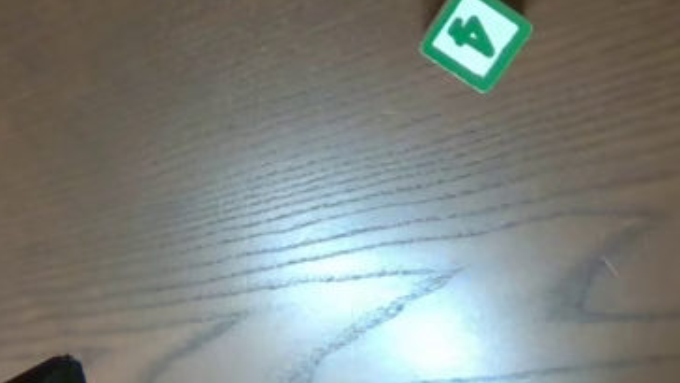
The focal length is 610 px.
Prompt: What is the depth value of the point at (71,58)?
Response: 27.1 centimetres

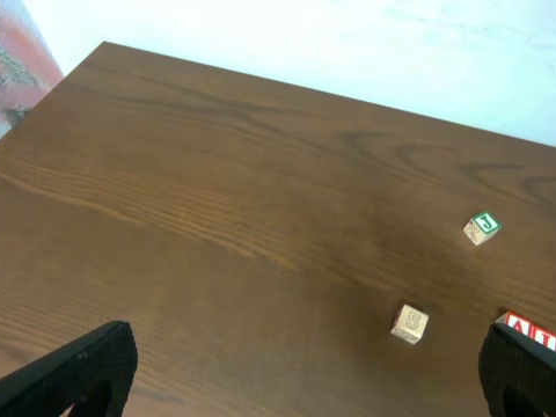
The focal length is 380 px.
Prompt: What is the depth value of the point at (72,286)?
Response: 47.9 centimetres

